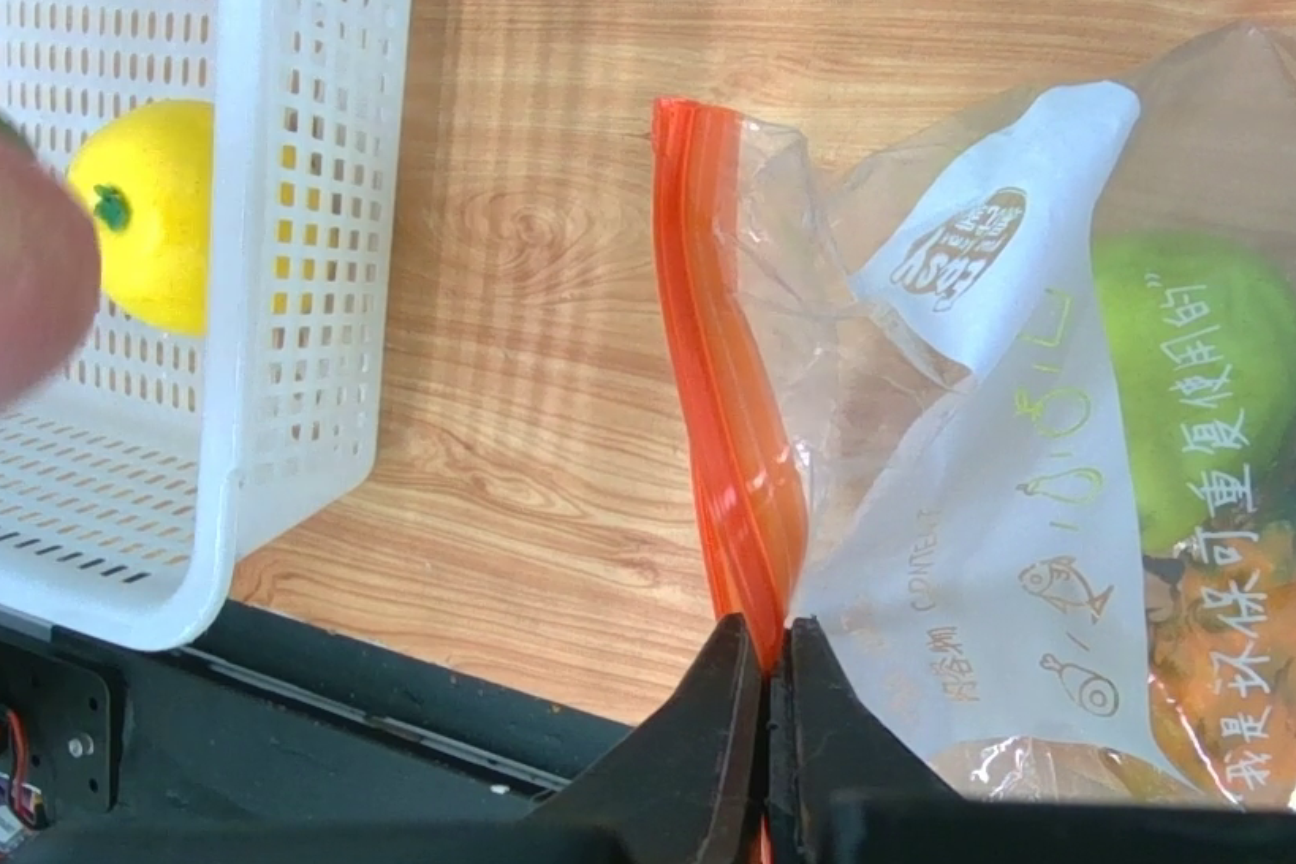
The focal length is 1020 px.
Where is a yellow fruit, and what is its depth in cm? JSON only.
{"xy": [140, 174], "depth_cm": 31.2}
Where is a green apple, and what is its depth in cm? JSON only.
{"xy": [1201, 317], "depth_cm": 24.8}
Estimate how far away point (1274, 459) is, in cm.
24.7
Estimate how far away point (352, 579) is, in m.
0.404
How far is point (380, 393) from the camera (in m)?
0.384
